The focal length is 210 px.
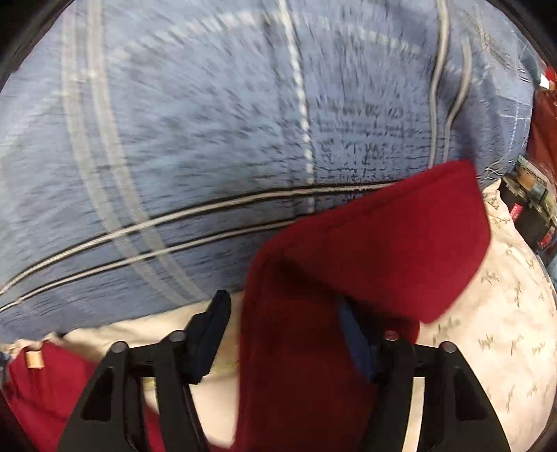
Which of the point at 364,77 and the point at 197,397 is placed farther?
the point at 197,397

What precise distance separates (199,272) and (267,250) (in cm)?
4.3

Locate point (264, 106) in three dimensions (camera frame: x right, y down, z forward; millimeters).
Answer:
(-7, -49, 69)

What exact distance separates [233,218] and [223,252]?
0.021 meters

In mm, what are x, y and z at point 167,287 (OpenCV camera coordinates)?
(-73, 31, 117)

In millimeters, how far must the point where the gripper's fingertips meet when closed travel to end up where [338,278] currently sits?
36

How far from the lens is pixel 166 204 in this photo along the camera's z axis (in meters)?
0.085

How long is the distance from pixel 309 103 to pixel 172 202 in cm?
7.1

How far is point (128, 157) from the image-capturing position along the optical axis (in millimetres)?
65

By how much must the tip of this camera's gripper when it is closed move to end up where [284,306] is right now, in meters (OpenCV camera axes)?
(-0.001, 0.002, -0.014)

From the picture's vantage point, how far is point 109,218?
3.06 inches

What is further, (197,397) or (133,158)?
(197,397)

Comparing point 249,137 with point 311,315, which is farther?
point 311,315

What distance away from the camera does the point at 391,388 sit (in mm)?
47

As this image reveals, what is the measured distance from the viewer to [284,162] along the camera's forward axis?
8.7 cm

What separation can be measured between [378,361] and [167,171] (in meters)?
0.110

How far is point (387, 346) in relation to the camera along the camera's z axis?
6.5 cm

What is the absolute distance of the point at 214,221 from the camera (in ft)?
0.325

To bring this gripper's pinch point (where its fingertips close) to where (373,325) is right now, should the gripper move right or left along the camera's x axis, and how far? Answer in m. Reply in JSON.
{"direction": "right", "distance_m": 0.038}

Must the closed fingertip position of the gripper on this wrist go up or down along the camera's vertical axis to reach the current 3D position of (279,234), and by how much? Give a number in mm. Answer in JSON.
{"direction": "up", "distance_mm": 38}

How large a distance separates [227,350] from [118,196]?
10.3 cm

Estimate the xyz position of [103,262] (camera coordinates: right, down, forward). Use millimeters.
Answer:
(-105, 15, 92)

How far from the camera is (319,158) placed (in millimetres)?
90

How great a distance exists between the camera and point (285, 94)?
6.7cm

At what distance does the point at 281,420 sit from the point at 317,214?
11.8 cm
